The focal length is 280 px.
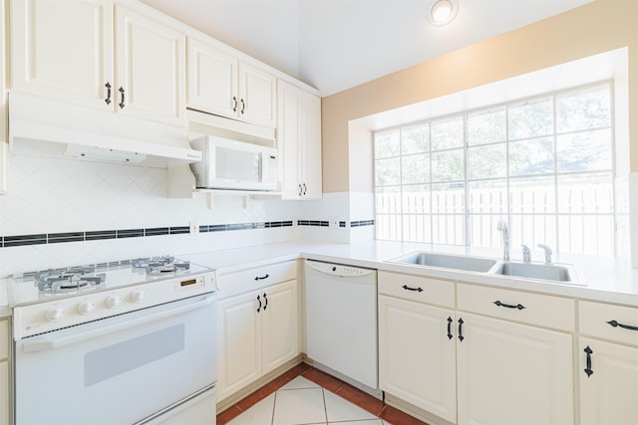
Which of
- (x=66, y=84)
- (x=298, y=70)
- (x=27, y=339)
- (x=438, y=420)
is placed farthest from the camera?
(x=298, y=70)

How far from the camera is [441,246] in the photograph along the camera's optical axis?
2303mm

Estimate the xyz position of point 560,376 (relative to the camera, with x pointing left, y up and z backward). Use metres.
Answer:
(-1.04, -0.71, -1.22)

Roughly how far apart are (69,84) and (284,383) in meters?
2.17

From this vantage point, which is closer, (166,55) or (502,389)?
(502,389)

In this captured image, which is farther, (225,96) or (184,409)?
(225,96)

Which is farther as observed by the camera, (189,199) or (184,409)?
(189,199)

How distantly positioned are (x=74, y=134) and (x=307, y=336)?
73.3 inches

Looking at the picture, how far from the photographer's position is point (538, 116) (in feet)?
6.53

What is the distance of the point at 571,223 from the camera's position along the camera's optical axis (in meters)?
1.91

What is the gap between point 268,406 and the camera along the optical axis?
5.89 ft

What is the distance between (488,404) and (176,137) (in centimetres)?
224

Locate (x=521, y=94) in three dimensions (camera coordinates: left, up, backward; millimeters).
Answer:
(-1406, 822, -1963)

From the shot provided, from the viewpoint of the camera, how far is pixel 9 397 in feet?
3.48

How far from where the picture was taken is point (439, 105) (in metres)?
2.16

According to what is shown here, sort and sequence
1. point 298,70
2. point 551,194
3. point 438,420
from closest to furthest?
point 438,420 < point 551,194 < point 298,70

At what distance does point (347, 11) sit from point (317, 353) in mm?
2555

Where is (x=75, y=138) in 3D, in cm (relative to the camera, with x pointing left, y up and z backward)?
(107, 32, -125)

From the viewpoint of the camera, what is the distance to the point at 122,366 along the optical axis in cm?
126

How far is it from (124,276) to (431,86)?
89.9 inches

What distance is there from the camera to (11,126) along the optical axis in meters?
1.14

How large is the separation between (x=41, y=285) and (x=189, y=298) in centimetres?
61

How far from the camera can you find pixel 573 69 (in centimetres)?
163
